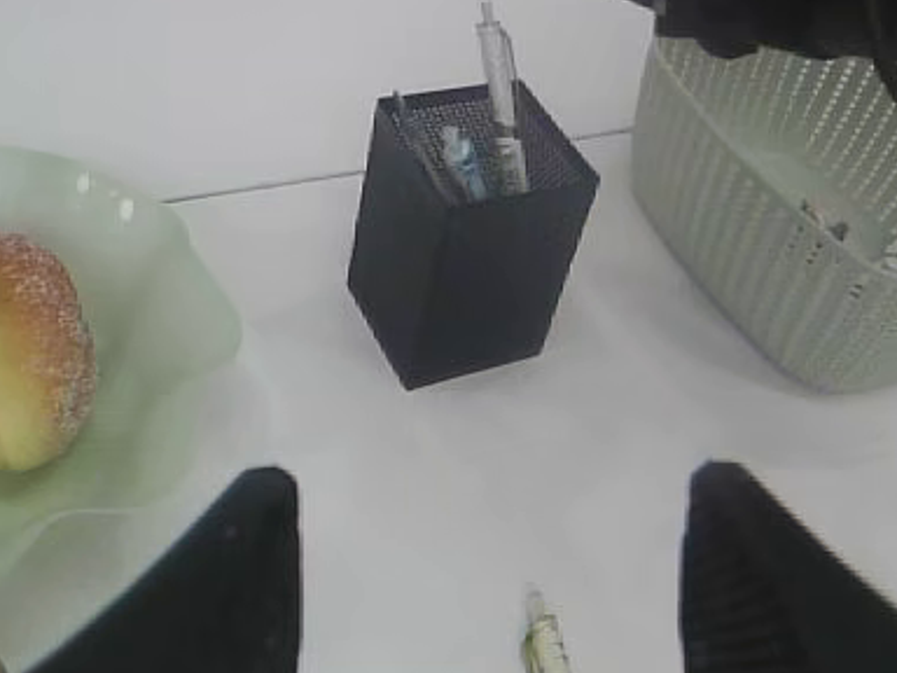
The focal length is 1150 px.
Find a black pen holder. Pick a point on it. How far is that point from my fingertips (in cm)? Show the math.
Where the fingertips would meet: at (493, 544), depth ≈ 12.0 cm
Black pen holder: at (456, 276), depth ≈ 46.4 cm
Ahead = object depth − fingertip depth = 46.4 − 12.0 = 34.4 cm
Right of the fingertips ≈ -0.9 cm
Down from the fingertips ≈ -1.8 cm
Distance = √(ahead² + right² + down²) = √(34.4² + (-0.9)² + (-1.8)²) = 34.5 cm
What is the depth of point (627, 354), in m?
0.550
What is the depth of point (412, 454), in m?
0.483
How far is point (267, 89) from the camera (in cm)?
64.8
